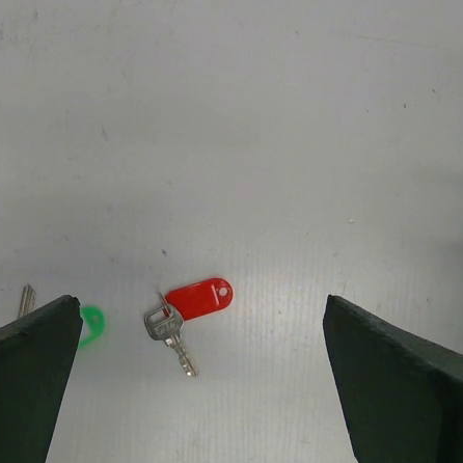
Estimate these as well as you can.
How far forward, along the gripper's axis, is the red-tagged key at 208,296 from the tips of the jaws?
7.2 cm
